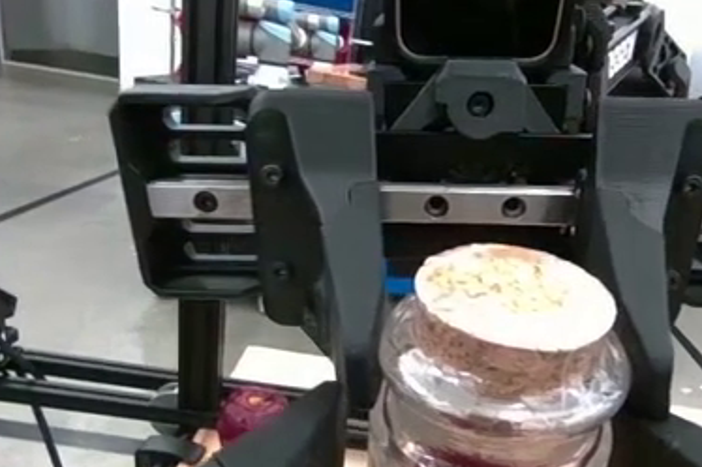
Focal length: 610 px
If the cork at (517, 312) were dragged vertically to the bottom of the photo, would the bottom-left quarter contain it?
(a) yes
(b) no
(b) no

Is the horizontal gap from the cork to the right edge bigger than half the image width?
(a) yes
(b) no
(b) no

